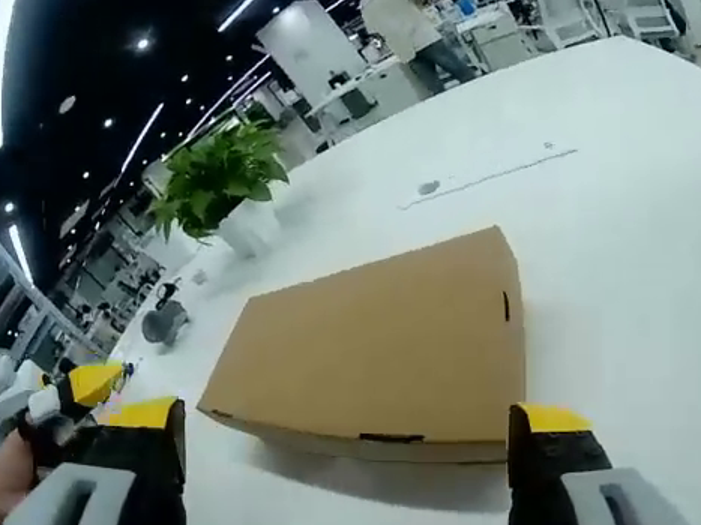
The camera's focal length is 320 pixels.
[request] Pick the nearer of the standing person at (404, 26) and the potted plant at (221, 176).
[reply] the potted plant
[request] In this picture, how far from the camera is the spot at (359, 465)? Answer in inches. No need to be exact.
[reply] about 9 inches
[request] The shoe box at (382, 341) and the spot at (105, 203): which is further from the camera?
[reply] the spot at (105, 203)
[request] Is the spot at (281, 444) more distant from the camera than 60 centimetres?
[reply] no
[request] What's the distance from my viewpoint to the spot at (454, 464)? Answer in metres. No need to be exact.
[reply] about 0.19 metres
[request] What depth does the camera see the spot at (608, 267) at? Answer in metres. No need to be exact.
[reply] about 0.22 metres
